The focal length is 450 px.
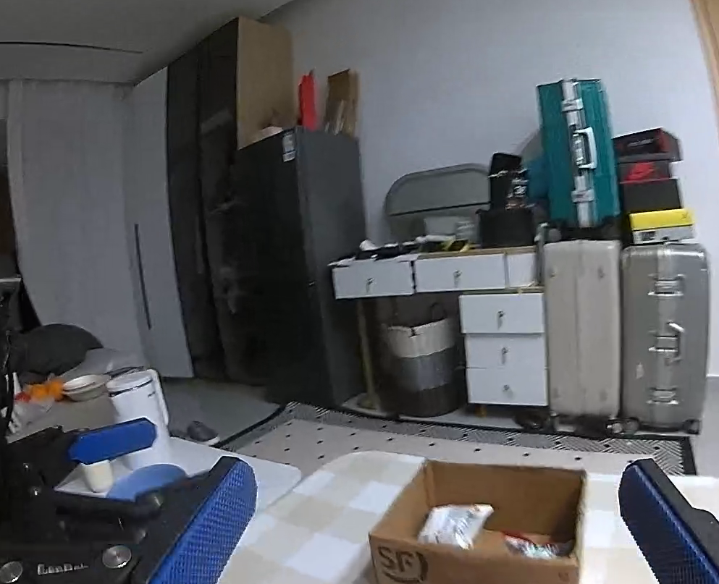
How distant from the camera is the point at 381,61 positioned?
259.7 centimetres

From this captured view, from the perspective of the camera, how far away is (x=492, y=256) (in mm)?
1871

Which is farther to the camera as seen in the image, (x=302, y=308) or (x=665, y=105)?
(x=302, y=308)

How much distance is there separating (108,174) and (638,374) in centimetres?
414.9

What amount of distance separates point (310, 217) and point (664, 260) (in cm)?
176.7

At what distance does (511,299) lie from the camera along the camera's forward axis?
184.5 cm

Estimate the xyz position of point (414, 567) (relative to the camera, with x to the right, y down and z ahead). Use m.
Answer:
(0.047, 0.277, 0.385)

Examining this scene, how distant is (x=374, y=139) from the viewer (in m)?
2.68

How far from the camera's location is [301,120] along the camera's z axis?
277.7 cm

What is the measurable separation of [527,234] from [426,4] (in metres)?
1.71

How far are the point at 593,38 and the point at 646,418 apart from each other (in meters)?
1.98

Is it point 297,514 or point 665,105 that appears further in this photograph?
point 665,105

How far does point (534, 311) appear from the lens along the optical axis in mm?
1790

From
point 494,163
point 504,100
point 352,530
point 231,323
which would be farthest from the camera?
point 231,323

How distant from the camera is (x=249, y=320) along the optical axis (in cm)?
290.2

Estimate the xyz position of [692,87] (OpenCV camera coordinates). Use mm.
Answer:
(1622, -1134, 1632)

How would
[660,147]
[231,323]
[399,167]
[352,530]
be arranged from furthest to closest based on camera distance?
1. [231,323]
2. [399,167]
3. [660,147]
4. [352,530]

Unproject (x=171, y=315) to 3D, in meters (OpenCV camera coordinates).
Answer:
(-1.545, 0.151, 3.403)

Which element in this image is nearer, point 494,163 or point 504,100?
point 494,163

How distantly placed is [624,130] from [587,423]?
4.898 feet

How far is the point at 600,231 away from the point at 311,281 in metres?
1.49

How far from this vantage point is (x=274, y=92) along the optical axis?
290.4cm

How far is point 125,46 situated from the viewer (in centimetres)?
283.5
